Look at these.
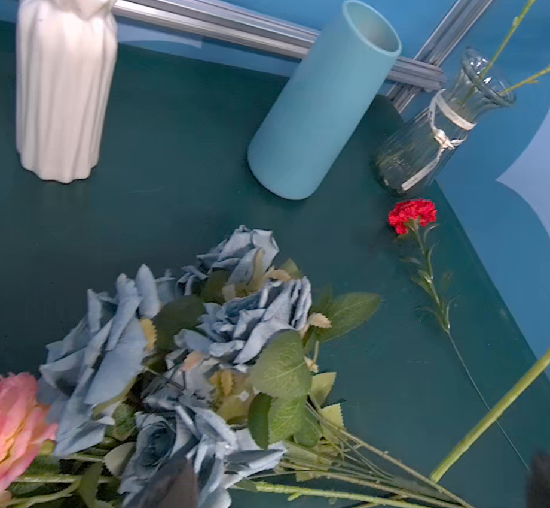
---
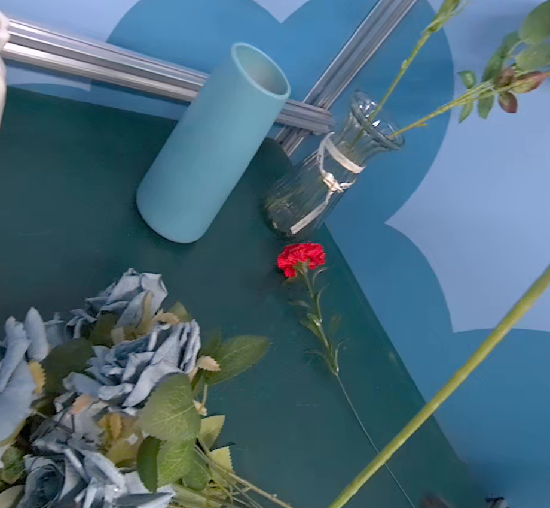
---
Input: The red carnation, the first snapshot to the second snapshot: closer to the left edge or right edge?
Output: left edge
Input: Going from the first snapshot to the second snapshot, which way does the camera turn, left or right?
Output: right
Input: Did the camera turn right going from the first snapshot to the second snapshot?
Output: yes
